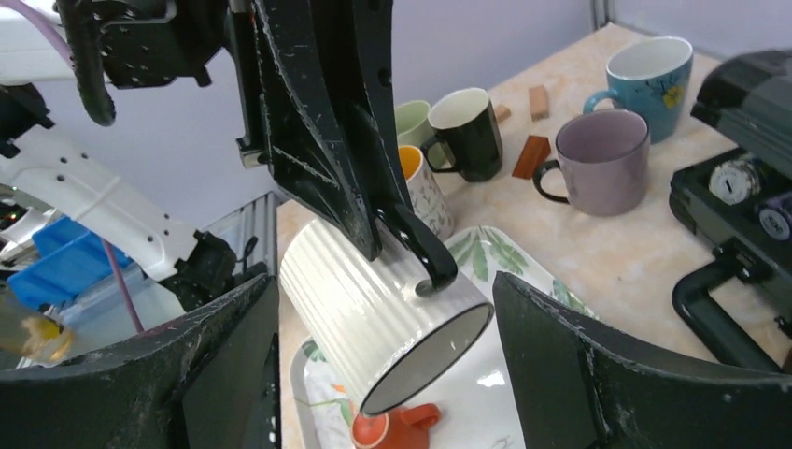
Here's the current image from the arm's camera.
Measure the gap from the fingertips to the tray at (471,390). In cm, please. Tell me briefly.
Distance from the fingertips to the tray at (471,390): 27.9 centimeters.
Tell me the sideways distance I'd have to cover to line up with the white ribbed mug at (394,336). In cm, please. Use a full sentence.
The horizontal offset in the image from the tool tip to the white ribbed mug at (394,336) is 0.3 centimeters right.
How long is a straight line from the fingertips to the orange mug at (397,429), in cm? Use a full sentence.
The straight-line distance between the gripper tips and the orange mug at (397,429) is 24.2 centimeters.
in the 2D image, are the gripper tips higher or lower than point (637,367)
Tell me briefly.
The gripper tips are higher in the 2D image.
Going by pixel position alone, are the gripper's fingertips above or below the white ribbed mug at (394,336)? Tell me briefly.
The gripper's fingertips appear above the white ribbed mug at (394,336) in the picture.
